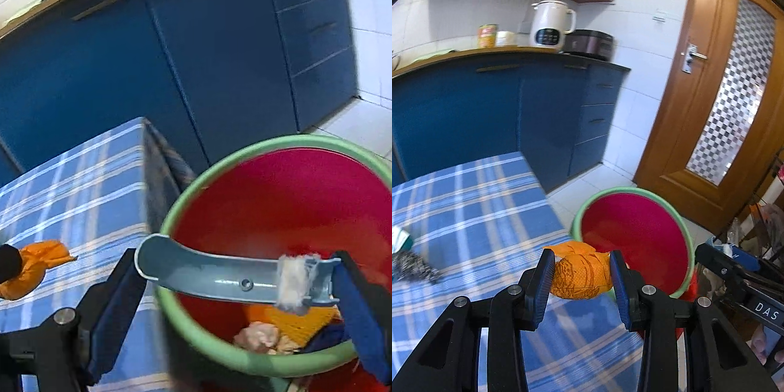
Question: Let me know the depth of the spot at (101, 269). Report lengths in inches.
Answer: Approx. 11.0 in

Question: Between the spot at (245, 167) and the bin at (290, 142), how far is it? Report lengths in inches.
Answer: Approx. 2.3 in

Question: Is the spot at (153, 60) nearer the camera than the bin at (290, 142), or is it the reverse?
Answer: The bin at (290, 142)

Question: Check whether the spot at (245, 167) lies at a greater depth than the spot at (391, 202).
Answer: Yep

